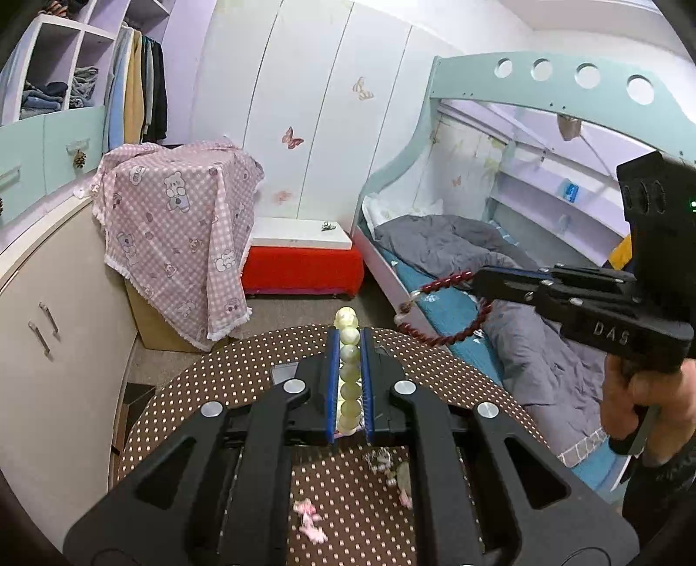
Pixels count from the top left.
Say the depth of the surface at (x=536, y=283).
[A] 0.28 m
[B] 0.41 m
[C] 0.19 m
[D] 0.13 m
D
Looking at this photo, what's the depth of the surface at (x=352, y=93)?
[A] 2.14 m
[B] 1.30 m
[C] 0.80 m
B
How much distance separates the camera from the surface at (x=456, y=269)?
[A] 2.27 m
[B] 4.29 m
[C] 1.20 m
C
Estimate the distance that separates the surface at (x=536, y=283) and the surface at (x=352, y=93).
[A] 1.56 m
[B] 2.98 m
A
Estimate the distance between the camera and the surface at (x=352, y=106).
[A] 2.04 m
[B] 1.35 m
[C] 3.07 m
B
Between the surface at (x=287, y=44) and the surface at (x=405, y=159), what's closest to the camera?
[A] the surface at (x=287, y=44)
[B] the surface at (x=405, y=159)
A
